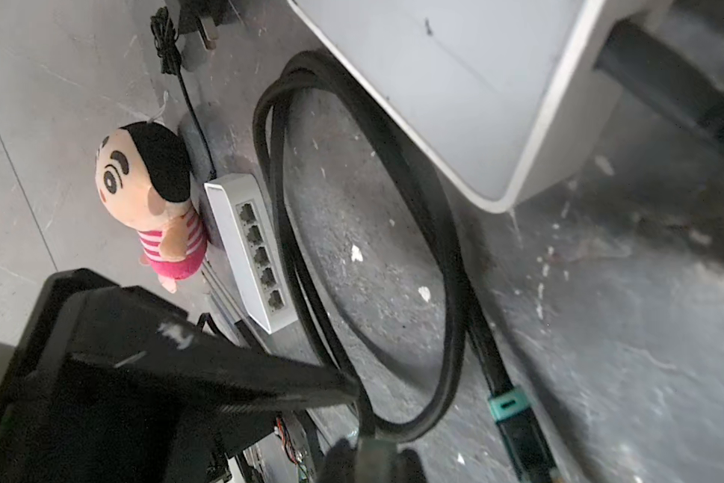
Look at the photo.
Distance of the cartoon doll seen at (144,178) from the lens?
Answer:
19.7 inches
